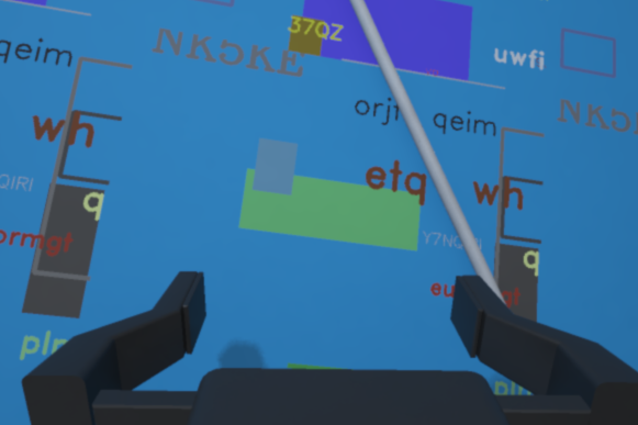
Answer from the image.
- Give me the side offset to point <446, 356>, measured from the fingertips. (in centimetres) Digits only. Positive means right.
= 5.6
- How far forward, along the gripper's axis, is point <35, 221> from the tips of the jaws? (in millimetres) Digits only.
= 25
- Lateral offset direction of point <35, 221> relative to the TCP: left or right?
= left
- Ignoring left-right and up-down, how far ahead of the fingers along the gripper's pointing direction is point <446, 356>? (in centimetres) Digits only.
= 1.9
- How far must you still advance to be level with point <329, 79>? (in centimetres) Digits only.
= 7.4
